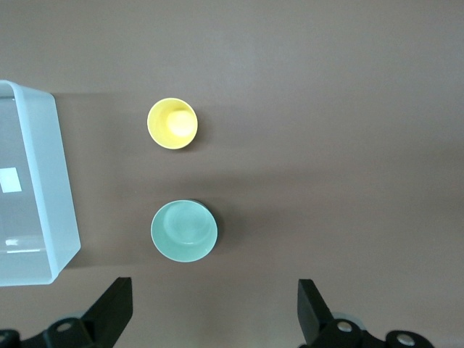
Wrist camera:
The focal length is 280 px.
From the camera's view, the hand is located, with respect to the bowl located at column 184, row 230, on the right.
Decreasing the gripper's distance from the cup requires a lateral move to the left.
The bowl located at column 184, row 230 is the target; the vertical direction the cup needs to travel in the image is down.
